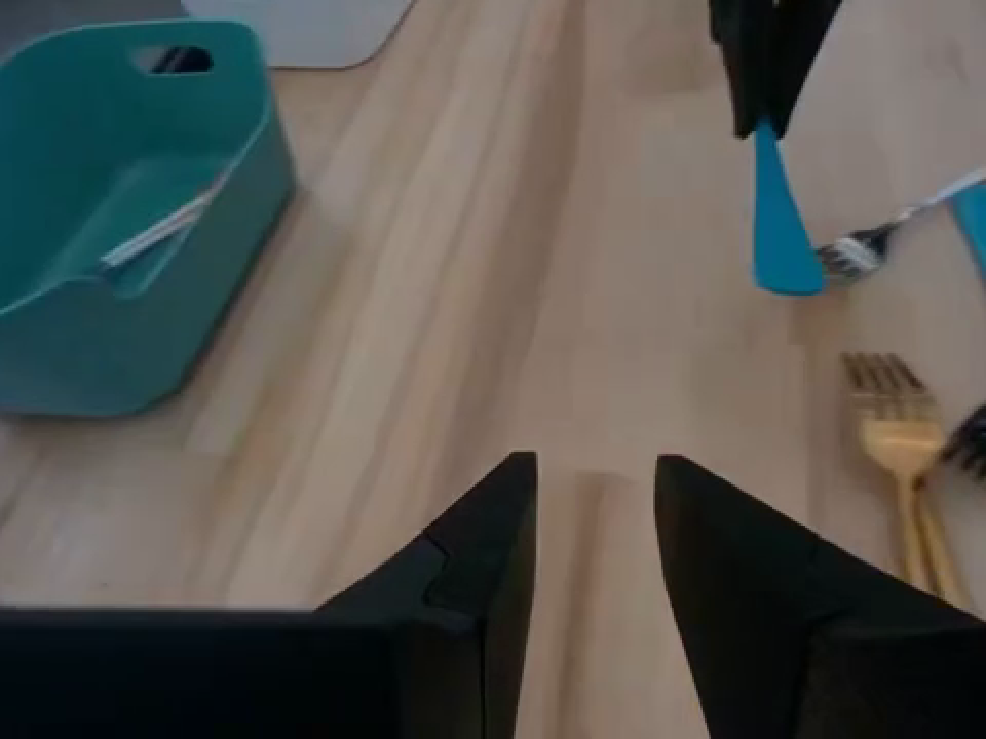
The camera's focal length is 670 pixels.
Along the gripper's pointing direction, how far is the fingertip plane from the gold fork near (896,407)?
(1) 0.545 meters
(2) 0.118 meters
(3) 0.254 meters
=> 2
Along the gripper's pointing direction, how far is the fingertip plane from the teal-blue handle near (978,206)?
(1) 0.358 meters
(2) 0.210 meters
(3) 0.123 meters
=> 2
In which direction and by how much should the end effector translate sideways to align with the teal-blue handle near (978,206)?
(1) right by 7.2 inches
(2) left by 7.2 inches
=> 1
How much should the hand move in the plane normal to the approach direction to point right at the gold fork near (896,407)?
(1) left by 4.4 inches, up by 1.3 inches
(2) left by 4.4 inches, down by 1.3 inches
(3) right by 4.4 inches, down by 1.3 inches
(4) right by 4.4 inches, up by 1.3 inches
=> 3
